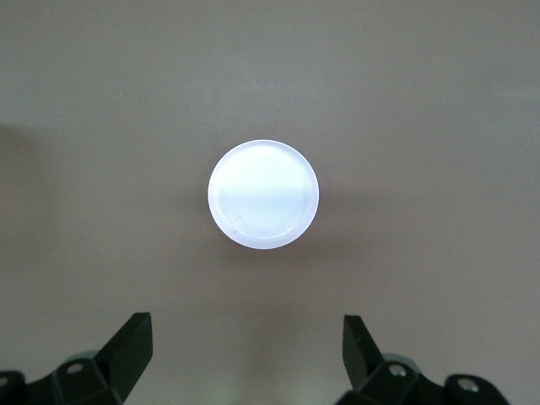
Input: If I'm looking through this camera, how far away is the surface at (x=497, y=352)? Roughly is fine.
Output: 617 mm
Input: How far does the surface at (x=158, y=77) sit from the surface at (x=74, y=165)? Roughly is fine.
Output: 206 mm
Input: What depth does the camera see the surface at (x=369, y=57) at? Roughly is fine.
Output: 518 mm
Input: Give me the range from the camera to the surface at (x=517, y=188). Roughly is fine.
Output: 560 mm
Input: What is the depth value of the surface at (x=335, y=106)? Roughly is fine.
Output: 532 mm
